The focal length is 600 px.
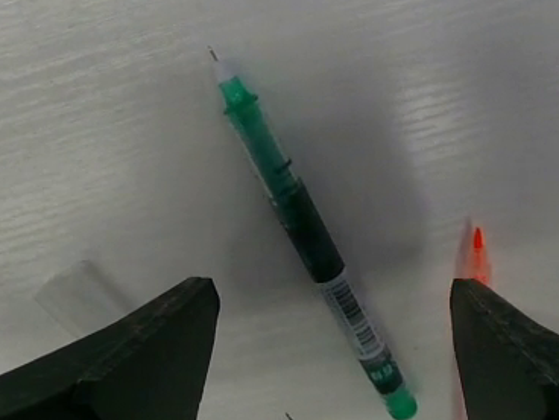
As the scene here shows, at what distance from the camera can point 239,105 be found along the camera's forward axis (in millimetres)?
143

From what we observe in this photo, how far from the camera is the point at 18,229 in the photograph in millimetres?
158

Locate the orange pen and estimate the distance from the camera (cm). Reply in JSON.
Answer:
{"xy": [471, 259], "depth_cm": 16.6}

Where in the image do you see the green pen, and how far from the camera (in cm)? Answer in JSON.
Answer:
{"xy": [309, 235], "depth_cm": 15.6}

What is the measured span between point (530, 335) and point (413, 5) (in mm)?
80

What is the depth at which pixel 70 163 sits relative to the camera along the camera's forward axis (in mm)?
151

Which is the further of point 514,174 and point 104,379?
point 514,174

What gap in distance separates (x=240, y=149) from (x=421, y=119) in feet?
0.15

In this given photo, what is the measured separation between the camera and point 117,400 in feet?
0.31

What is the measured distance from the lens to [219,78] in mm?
143

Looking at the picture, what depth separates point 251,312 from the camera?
0.561ft

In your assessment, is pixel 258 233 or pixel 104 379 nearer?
pixel 104 379

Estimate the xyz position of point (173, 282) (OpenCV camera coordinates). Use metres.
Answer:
(-0.028, 0.020, 0.166)

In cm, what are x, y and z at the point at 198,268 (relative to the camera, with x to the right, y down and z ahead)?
(-2.1, 1.6, 16.4)

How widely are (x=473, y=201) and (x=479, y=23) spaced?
0.05 m

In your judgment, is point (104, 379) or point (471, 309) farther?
point (471, 309)

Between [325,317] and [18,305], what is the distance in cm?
8.3

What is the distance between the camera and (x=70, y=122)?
147 millimetres

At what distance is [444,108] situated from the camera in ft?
0.48
